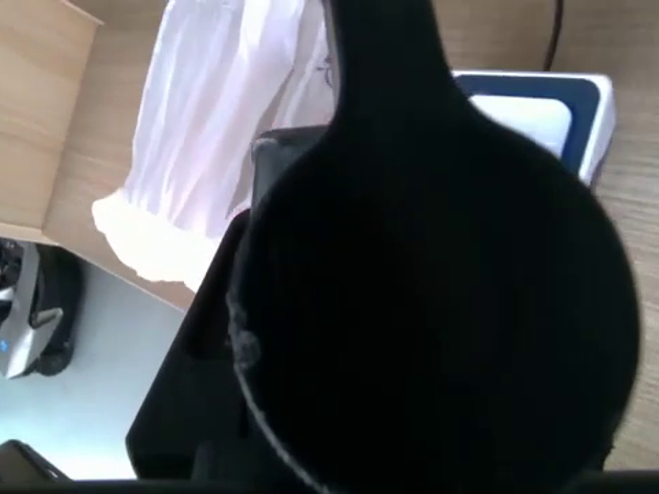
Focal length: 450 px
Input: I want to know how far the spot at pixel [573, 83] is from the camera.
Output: 26.9cm
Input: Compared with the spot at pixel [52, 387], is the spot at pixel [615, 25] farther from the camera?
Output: No
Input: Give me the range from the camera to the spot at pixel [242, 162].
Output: 44.3cm
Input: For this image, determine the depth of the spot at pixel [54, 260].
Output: 163.0cm
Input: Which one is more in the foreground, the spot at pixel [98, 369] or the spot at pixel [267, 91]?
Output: The spot at pixel [267, 91]
